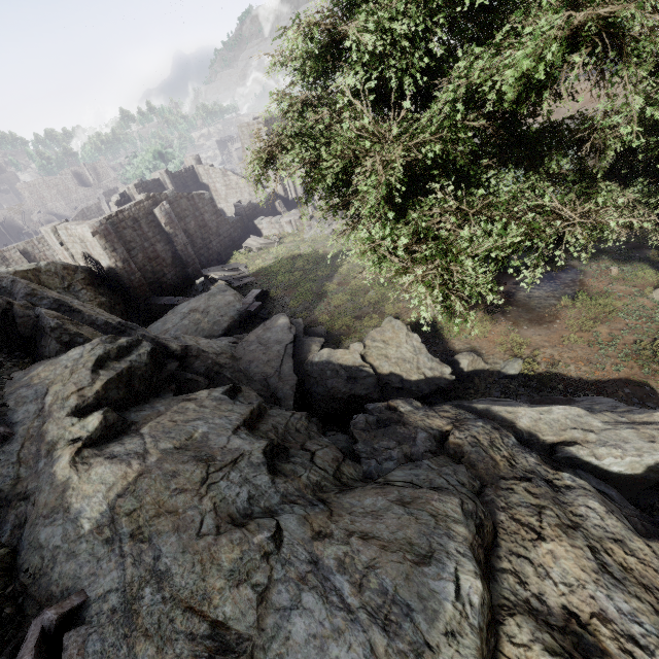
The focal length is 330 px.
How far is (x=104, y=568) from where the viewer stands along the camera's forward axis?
4039 millimetres

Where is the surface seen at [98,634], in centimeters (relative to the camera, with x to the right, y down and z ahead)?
(-243, 321, 346)

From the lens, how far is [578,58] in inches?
207

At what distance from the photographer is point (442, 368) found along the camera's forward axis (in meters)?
10.7

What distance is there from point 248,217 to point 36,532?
32430 millimetres

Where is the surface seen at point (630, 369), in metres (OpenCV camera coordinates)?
(9.38, 1.24, 10.27)

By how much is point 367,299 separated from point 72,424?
14068 mm

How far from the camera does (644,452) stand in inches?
245

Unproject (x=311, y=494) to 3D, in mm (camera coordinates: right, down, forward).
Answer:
(-262, 2402, 4789)

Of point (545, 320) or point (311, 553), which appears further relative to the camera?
point (545, 320)

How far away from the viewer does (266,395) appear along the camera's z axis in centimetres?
1050

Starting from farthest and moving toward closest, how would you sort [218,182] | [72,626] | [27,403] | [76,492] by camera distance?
[218,182] → [27,403] → [76,492] → [72,626]

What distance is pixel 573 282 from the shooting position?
46.9ft

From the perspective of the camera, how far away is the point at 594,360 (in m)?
10.9

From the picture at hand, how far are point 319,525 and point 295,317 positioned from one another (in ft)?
50.2

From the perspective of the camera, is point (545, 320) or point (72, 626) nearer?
point (72, 626)

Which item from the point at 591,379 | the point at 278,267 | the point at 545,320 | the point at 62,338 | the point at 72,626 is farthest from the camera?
the point at 278,267

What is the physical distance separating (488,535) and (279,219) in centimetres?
3193

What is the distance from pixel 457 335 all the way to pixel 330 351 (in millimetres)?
5344

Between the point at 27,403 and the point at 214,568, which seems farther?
the point at 27,403

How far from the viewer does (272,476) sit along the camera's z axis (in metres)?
4.96

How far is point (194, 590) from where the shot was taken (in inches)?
139

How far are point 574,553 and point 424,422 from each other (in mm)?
3101
